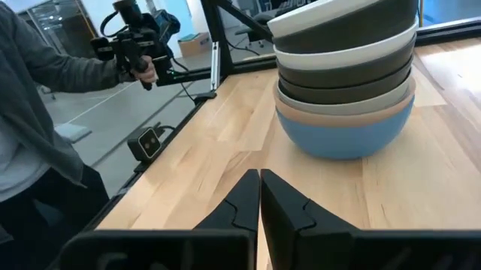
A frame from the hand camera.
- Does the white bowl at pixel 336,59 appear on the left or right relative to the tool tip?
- Right.
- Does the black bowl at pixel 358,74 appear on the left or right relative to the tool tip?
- Right.
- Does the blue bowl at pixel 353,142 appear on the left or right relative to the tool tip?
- Right.
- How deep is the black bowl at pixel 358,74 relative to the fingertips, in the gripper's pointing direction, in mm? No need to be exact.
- 152 millimetres.
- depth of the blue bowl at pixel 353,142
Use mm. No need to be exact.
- 281 millimetres.
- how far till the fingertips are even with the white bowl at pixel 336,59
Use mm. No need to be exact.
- 152 millimetres.
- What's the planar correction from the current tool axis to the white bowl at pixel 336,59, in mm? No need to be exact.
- Right: 84 millimetres / up: 43 millimetres.
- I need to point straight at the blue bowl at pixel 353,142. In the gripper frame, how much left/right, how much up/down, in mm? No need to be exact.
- Right: 121 millimetres / down: 49 millimetres.
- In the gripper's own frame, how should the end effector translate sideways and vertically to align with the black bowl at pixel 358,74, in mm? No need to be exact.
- Right: 107 millimetres / up: 29 millimetres.
